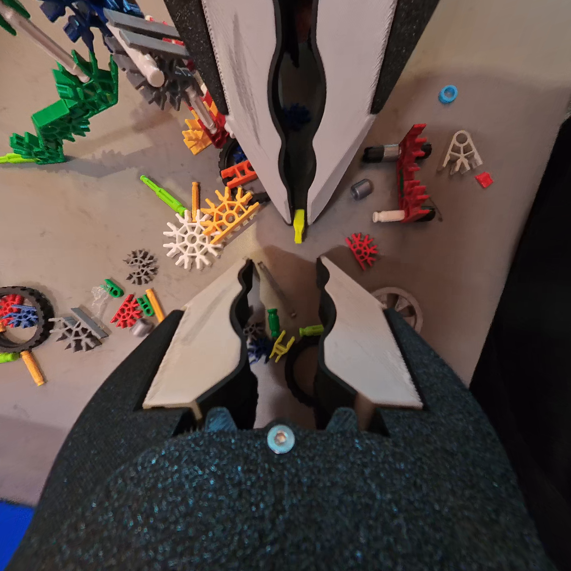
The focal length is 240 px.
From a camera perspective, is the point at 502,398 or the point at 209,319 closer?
the point at 209,319

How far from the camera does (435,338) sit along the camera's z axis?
14.9 cm

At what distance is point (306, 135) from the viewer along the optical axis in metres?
0.153

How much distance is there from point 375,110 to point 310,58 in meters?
0.097

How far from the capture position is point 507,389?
139 mm

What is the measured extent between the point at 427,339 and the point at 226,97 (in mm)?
167

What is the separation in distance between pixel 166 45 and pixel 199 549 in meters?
0.148

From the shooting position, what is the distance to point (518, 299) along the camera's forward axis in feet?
0.455

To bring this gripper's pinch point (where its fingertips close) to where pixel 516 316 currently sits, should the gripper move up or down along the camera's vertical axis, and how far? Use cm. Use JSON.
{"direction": "down", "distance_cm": 3.3}

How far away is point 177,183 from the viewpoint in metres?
0.158

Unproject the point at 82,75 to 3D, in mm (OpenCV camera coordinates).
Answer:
(-90, -94, 107)

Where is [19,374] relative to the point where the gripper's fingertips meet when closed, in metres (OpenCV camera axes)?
(-0.183, 0.076, 0.012)

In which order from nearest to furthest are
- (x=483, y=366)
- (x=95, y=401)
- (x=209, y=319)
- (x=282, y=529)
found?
(x=282, y=529) < (x=95, y=401) < (x=209, y=319) < (x=483, y=366)

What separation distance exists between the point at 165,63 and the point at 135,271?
11.2 centimetres

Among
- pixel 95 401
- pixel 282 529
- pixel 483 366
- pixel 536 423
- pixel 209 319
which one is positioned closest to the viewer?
pixel 282 529

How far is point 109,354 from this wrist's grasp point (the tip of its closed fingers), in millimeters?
134

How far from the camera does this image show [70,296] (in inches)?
6.37

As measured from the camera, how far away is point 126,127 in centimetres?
15.9

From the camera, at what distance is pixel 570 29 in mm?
143

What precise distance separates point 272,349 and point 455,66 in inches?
8.21

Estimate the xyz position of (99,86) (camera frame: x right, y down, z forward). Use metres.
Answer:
(-0.089, -0.094, 0.114)

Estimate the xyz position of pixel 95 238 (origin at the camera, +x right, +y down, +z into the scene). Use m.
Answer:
(-0.128, -0.031, 0.161)

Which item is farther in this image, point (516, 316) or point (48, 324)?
point (48, 324)

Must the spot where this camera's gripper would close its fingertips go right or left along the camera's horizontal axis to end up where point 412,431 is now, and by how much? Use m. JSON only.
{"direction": "right", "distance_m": 0.030}

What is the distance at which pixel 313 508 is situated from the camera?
0.137ft

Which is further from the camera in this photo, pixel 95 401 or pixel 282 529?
pixel 95 401

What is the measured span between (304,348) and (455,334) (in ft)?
0.308
